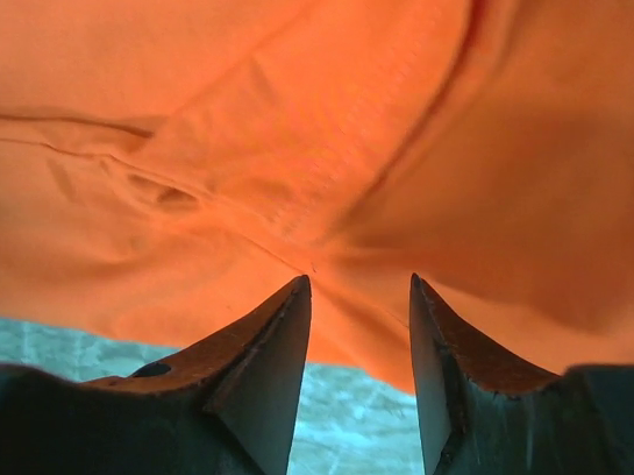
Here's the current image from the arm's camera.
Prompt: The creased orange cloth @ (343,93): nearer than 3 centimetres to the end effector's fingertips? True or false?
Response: false

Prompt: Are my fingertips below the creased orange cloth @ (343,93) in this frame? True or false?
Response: true

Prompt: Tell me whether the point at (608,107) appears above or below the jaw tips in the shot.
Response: above

